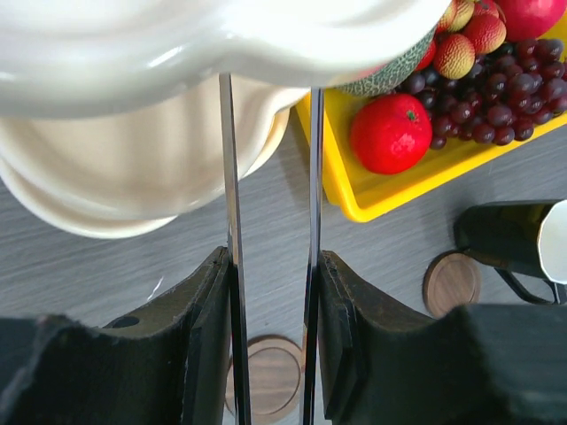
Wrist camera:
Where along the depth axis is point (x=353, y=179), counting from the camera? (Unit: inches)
14.7 in.
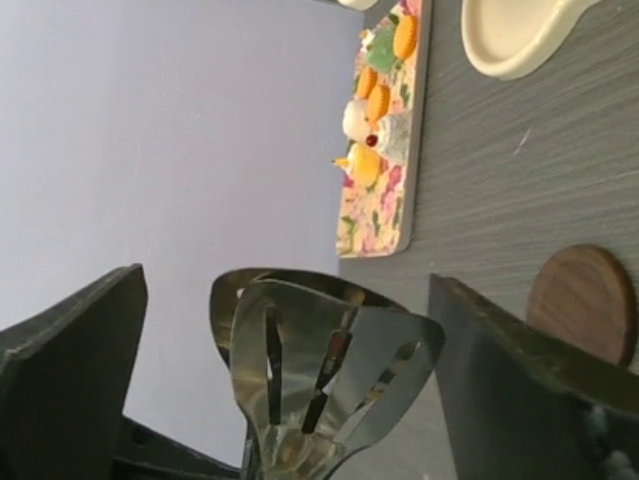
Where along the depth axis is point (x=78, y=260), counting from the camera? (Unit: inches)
32.5 in.
